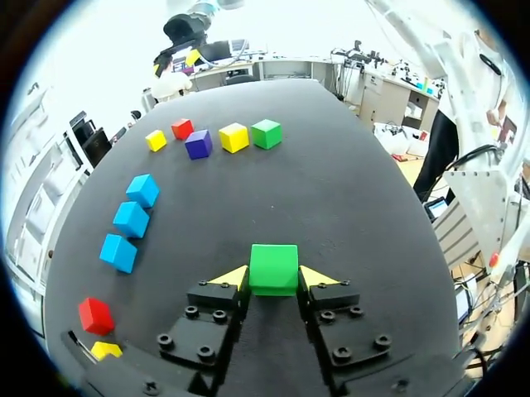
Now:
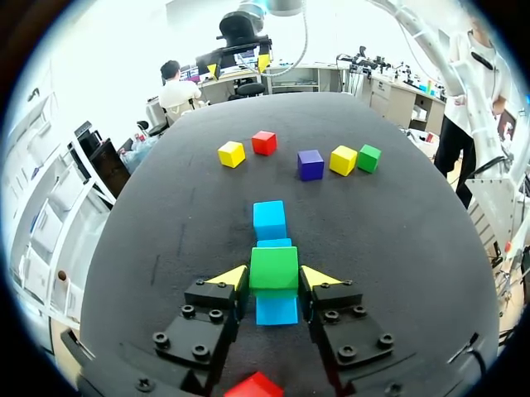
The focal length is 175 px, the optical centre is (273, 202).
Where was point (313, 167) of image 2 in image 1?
[196, 146]
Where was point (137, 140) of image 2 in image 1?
[129, 128]
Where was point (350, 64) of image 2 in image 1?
[345, 58]
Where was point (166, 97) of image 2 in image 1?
[158, 88]
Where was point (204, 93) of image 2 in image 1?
[196, 85]
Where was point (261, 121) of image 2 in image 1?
[202, 109]
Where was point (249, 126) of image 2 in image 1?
[190, 115]
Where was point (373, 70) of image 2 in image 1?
[366, 64]
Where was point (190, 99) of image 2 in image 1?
[181, 90]
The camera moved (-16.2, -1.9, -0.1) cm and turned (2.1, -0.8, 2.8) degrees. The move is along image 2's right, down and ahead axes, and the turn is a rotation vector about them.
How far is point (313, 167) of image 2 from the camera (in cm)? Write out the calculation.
In image 1: (196, 146)
Lens distortion: too large to triangulate
Depth by eye: about 22.6 cm
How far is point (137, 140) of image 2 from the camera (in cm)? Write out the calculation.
In image 1: (129, 128)
Lens distortion: too large to triangulate
Depth by eye: about 150.6 cm
